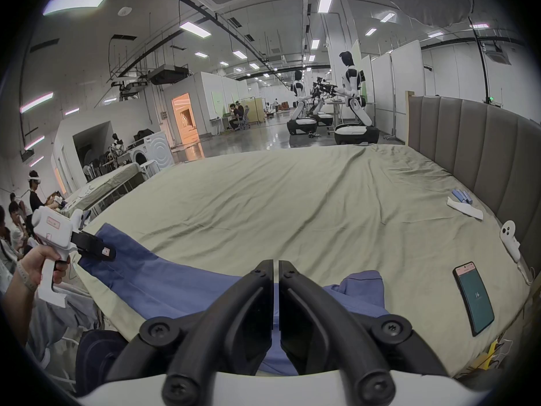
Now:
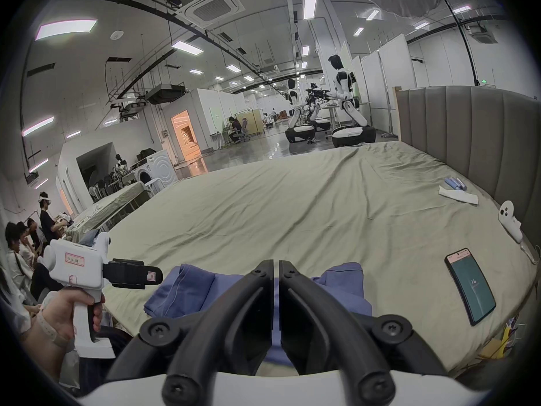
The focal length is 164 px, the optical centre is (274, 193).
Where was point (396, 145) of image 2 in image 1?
[403, 149]
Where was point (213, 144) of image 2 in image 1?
[212, 129]
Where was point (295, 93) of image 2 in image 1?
[301, 85]
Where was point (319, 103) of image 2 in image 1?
[324, 97]
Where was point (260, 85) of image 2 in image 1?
[265, 74]
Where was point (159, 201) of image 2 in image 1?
[154, 184]
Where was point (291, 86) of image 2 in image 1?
[297, 78]
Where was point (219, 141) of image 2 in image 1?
[218, 127]
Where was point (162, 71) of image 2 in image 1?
[166, 52]
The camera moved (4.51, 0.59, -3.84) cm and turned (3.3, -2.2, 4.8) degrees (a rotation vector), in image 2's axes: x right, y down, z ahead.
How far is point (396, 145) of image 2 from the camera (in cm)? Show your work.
Match in image 1: (403, 149)
Lens distortion: too large to triangulate
Estimated depth ≈ 80.9 cm
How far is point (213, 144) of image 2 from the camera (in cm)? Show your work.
Match in image 1: (212, 129)
Lens distortion: too large to triangulate
Estimated depth ≈ 689.9 cm
